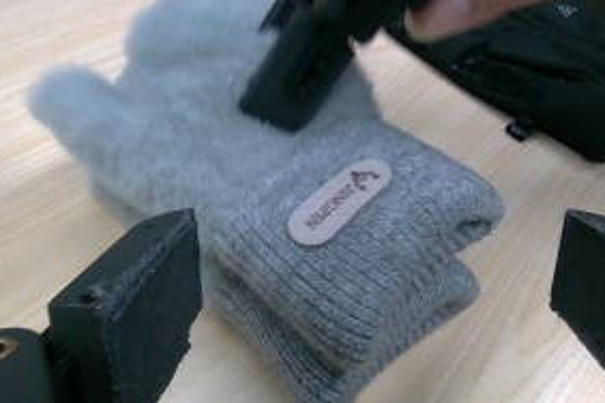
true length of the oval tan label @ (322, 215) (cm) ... 3.6
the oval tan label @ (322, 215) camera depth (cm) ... 13.9
